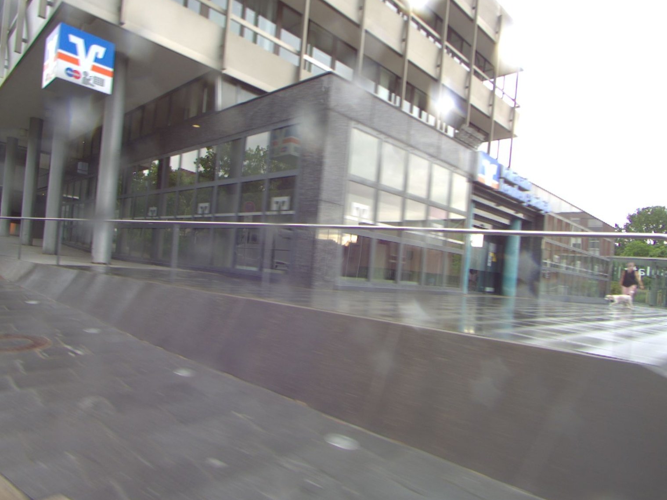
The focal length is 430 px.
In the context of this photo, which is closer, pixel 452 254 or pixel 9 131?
pixel 452 254

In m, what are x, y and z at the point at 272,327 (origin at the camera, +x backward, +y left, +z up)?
(-4.70, 0.67, -0.82)

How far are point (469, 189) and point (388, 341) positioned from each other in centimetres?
900

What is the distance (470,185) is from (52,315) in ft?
33.6

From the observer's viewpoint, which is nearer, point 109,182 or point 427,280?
point 109,182

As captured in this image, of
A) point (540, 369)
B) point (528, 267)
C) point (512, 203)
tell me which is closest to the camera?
point (540, 369)

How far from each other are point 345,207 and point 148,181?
7.71 m

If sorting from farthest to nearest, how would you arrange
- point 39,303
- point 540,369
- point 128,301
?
point 39,303, point 128,301, point 540,369

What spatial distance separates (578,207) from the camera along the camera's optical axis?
19.4m

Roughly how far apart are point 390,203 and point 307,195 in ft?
23.9

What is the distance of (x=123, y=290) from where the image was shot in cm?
636

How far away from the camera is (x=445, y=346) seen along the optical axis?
3.82 metres

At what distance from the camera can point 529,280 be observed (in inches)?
657

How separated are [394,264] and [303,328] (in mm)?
5631

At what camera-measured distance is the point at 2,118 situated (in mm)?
16812

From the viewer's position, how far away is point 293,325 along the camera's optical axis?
4593 mm

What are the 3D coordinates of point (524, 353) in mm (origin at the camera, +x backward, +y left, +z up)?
(-3499, -1502, -789)

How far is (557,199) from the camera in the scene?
17248mm

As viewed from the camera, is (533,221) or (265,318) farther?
(533,221)

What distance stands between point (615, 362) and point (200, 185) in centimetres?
978

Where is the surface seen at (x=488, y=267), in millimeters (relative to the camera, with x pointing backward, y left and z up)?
(-15860, -5498, -609)

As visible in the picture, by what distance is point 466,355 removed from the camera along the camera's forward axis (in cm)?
376

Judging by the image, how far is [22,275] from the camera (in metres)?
8.14
